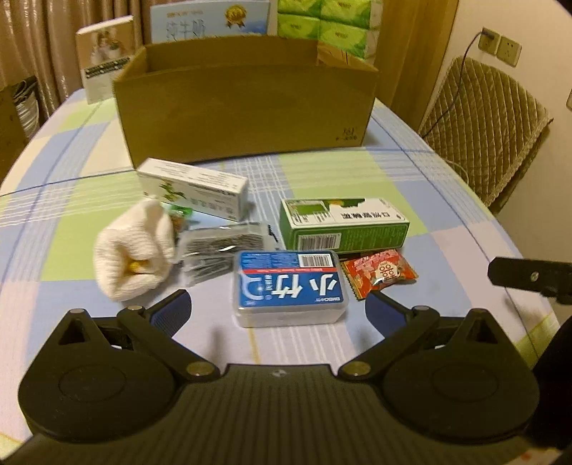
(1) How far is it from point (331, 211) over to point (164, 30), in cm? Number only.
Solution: 56.8
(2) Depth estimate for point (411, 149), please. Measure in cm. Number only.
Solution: 41.7
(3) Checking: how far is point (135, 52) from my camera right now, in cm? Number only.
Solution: 43.2
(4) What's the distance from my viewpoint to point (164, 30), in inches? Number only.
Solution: 17.4
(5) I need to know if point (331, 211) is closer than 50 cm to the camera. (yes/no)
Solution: yes
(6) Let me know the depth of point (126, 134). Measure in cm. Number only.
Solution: 26.6
